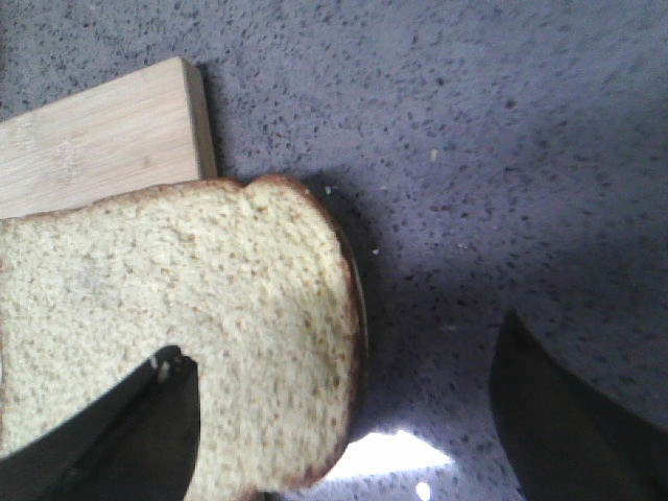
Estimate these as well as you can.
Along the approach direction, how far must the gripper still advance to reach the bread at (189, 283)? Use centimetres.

7.3 centimetres.

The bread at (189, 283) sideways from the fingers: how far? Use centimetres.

Left 5.5 centimetres.

